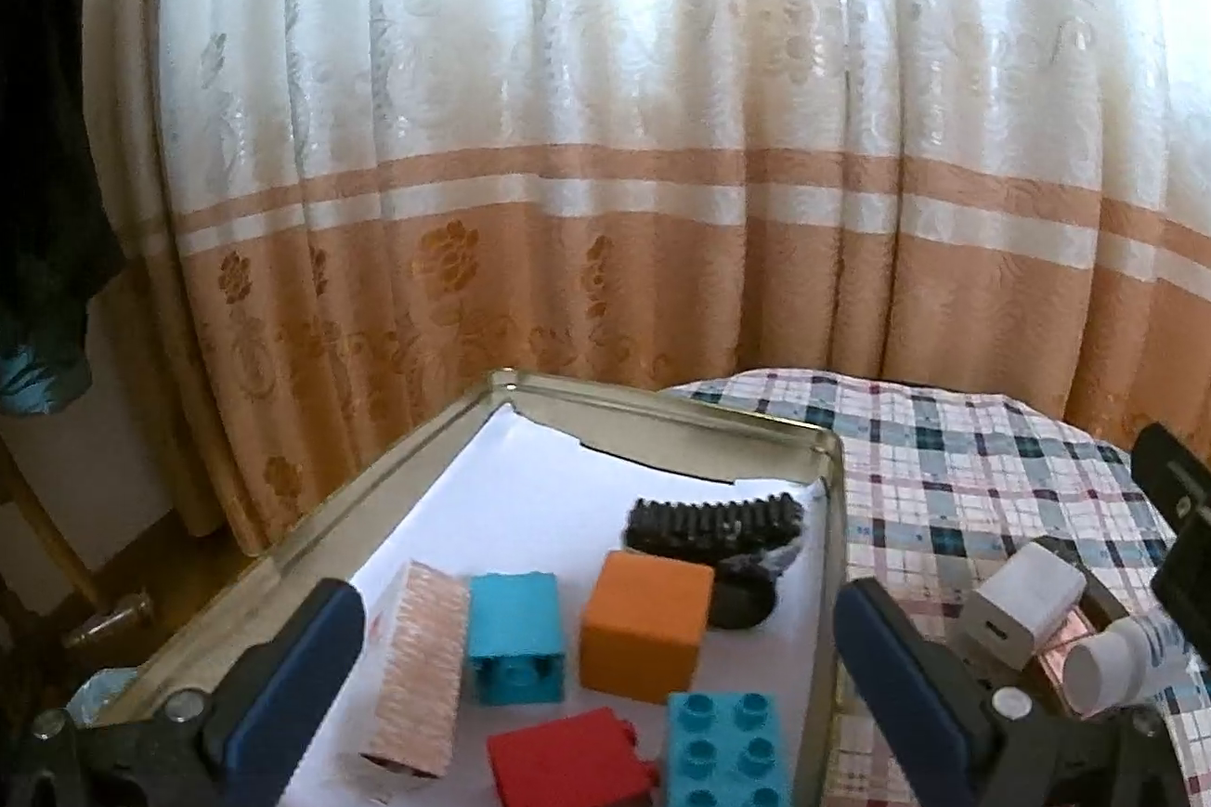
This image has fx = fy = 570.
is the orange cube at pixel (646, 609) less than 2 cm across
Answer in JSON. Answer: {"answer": false}
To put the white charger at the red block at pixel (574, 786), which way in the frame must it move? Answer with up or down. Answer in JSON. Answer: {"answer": "down"}
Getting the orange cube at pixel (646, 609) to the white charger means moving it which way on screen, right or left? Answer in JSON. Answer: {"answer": "right"}
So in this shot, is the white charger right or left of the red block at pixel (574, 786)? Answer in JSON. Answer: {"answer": "right"}
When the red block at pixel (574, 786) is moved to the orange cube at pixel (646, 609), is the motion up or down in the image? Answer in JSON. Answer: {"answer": "up"}
